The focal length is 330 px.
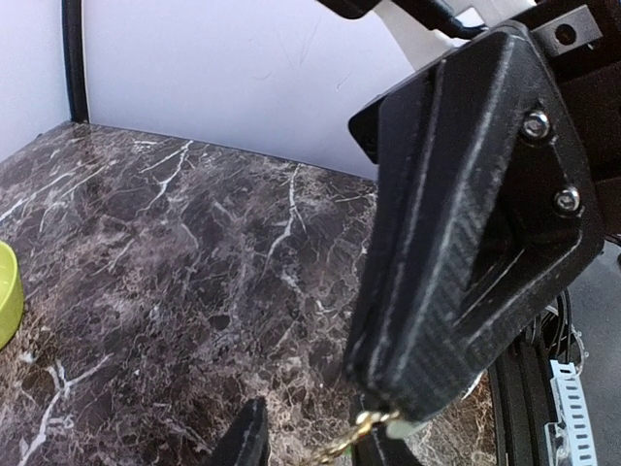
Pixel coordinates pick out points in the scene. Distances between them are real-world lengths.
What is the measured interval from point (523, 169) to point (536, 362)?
0.989 feet

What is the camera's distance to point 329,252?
34.2 cm

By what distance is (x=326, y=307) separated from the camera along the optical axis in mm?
287

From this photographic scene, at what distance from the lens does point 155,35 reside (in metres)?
0.464

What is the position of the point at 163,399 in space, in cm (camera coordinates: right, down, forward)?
(-9.7, 11.5, 19.9)

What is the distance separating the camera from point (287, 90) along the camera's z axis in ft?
1.615

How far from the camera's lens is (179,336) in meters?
0.241

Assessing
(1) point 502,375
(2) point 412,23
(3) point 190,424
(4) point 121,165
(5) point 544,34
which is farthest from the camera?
(4) point 121,165

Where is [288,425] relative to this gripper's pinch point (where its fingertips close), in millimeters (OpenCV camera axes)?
(-12, 76, 109)

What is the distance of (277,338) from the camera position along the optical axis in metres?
0.256

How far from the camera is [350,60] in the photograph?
0.443 metres

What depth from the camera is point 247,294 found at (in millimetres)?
284

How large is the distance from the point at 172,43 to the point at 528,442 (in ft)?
2.290

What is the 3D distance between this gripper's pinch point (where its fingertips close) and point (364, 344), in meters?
0.054

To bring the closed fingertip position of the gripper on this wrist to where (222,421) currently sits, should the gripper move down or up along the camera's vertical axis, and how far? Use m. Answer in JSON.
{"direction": "down", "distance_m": 0.072}

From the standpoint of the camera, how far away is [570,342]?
28.0 cm

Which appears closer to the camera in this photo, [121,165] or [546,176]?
[546,176]

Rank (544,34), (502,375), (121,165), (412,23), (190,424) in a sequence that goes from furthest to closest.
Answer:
(121,165), (502,375), (190,424), (412,23), (544,34)

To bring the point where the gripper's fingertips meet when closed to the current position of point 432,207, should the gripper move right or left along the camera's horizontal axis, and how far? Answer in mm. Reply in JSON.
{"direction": "right", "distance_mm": 20}

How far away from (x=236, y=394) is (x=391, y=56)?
1.512ft

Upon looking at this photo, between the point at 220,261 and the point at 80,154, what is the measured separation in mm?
317

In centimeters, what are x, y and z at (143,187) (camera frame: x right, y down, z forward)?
(-19.7, -5.7, 37.8)

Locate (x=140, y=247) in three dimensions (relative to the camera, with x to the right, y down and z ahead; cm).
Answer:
(-16.1, 1.3, 30.4)

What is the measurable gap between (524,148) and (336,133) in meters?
0.476

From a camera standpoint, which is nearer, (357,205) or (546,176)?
(546,176)

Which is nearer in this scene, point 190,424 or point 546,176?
point 546,176

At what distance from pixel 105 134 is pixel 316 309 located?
1.495 ft
